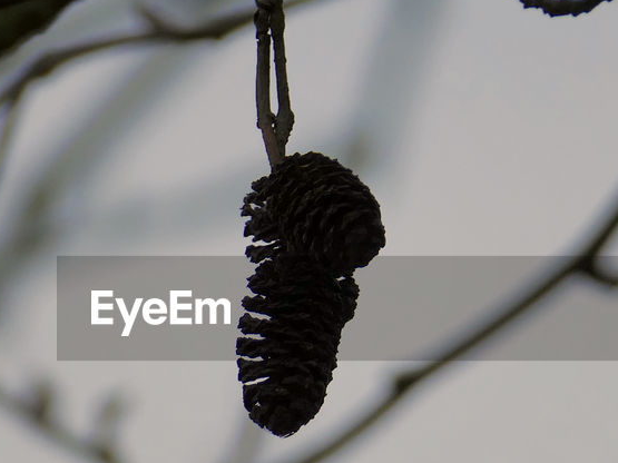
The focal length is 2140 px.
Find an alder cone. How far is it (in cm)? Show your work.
Pixel: (291, 340)
Endpoints: (274, 432), (306, 255)
Size in the image = √((306 − 274)² + (432 − 255)²) = 180 px
Physical size ≈ 1.7 cm
Distance from the camera = focal length × physical size / size in the image = 2140 × 1.7 / 180 = 20.2 cm
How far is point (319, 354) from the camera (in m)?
0.201
